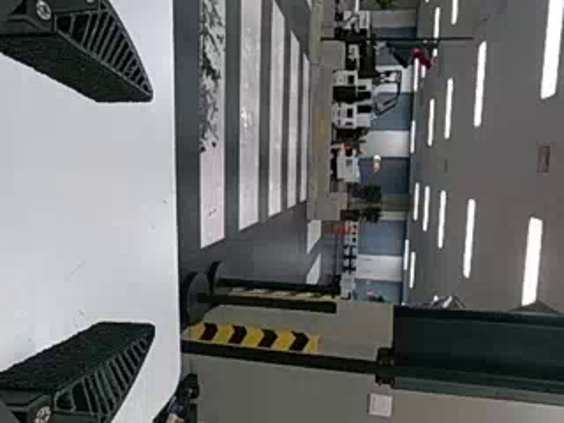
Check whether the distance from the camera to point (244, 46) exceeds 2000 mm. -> Yes.
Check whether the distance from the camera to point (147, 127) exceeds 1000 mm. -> No.
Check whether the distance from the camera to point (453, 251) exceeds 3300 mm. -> Yes.
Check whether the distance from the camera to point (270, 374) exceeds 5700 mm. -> No.
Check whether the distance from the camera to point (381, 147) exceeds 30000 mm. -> No.
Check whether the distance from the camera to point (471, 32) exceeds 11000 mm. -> No.
